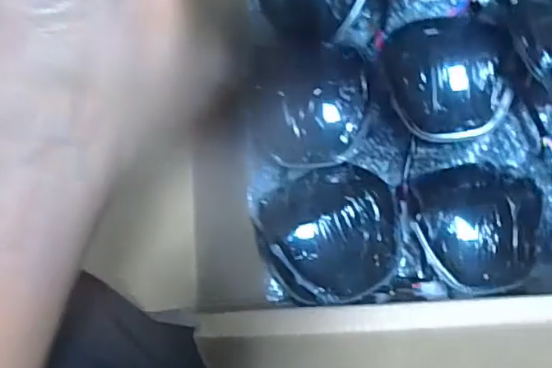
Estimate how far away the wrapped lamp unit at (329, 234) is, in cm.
52.5
